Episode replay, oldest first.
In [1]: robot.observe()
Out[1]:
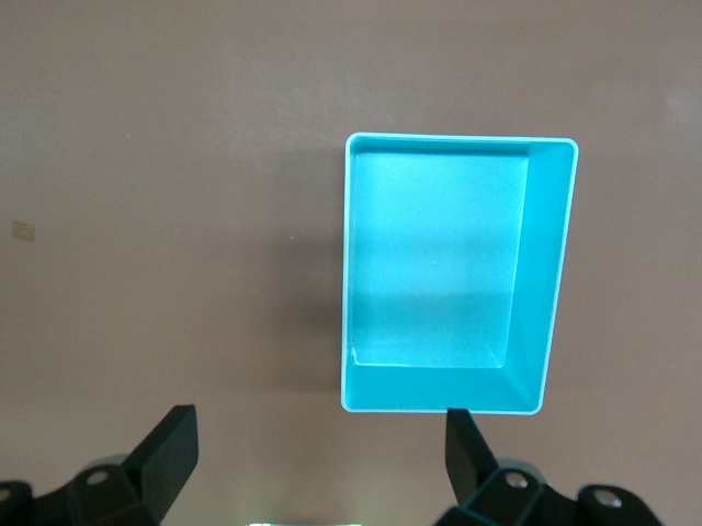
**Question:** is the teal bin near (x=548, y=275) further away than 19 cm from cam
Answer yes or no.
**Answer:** Yes

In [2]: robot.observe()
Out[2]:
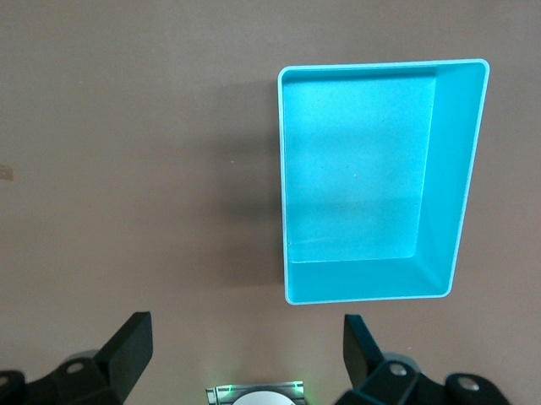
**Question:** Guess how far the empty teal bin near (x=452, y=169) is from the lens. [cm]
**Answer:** Roughly 44.0 cm.

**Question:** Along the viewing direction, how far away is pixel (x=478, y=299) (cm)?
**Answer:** About 59.7 cm from the camera.

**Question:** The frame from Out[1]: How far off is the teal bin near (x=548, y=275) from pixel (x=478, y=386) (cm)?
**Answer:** They're about 17.5 cm apart.

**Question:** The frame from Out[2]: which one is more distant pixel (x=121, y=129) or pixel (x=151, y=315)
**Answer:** My answer is pixel (x=151, y=315).

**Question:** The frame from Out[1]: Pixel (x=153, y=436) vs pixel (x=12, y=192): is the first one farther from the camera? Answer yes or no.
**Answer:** No

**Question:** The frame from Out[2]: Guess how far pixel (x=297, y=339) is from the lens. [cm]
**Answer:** Approximately 61.8 cm.

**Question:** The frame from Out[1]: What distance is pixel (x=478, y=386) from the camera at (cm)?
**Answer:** Somewhere near 55.5 cm.

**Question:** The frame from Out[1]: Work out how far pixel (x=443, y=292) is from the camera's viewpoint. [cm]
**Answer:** 57.3 cm, roughly.

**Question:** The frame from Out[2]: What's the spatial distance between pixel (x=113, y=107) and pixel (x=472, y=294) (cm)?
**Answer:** About 67.9 cm.

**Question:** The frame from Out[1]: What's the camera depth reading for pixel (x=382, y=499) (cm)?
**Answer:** Its depth is about 65.3 cm.

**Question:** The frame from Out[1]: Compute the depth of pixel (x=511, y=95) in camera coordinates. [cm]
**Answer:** I'd say 51.4 cm.

